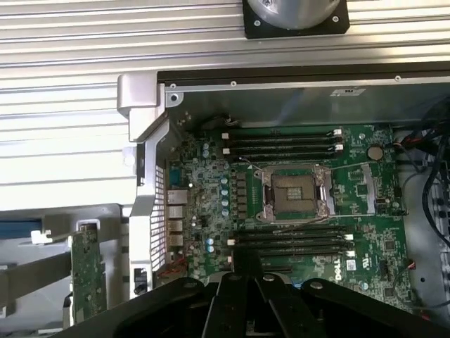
> I'm curious how wide the CPU socket at pixel (296, 190) is. (Unit: cm) Just the number.
8.9
